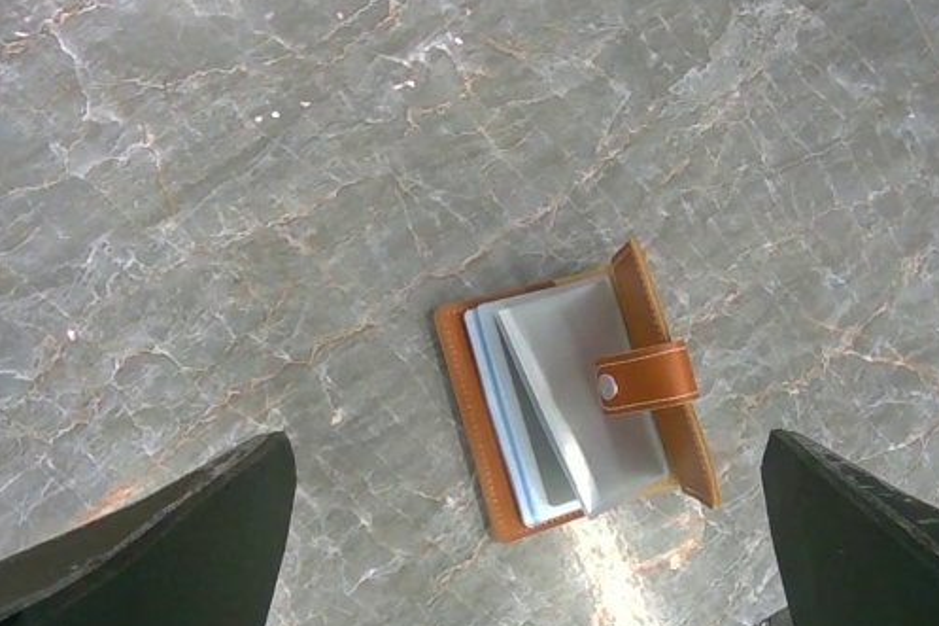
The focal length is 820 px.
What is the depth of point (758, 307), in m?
0.40
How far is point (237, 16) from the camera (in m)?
0.35
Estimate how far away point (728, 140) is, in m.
0.40
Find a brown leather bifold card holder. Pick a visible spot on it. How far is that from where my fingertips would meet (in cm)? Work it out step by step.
Where the fingertips would meet: pixel (527, 452), depth ≈ 14.9 cm
Brown leather bifold card holder: pixel (573, 377), depth ≈ 33.7 cm
Forward = object depth - fingertip depth = 33.7 - 14.9 = 18.8 cm
Right of the fingertips ≈ 1.6 cm
Down from the fingertips ≈ -0.8 cm
Straight-line distance = √(forward² + right² + down²) = √(18.8² + 1.6² + (-0.8)²) = 18.9 cm
